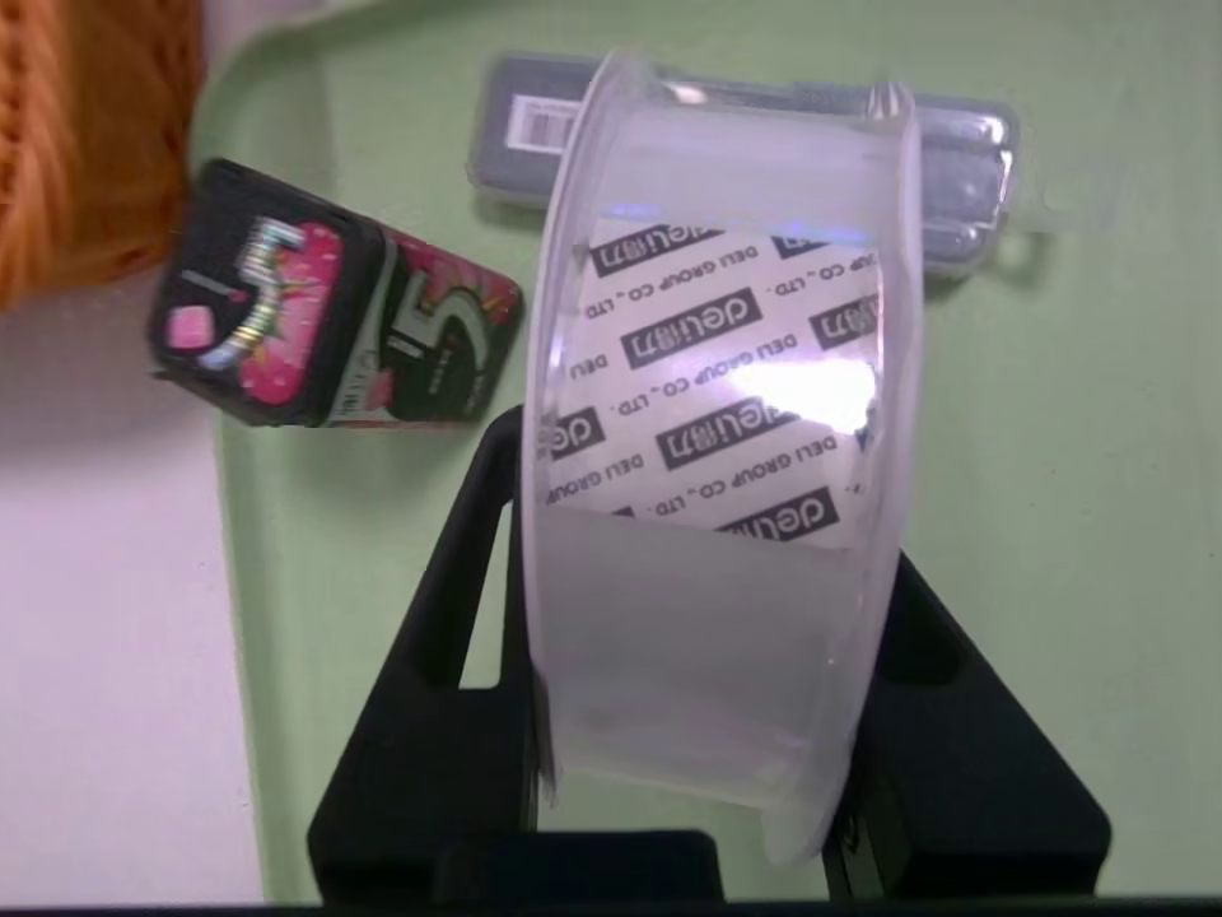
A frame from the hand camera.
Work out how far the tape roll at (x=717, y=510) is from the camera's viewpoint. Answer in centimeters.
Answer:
Somewhere near 8 cm.
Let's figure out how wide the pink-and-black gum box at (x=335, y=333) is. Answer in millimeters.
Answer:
Roughly 42 mm.
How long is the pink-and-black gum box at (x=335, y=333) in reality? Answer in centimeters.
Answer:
It's 8 cm long.
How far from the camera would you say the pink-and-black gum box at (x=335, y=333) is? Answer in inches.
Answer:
Around 6 in.
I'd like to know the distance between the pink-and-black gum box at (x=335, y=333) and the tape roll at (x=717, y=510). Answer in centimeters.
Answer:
Close to 10 cm.
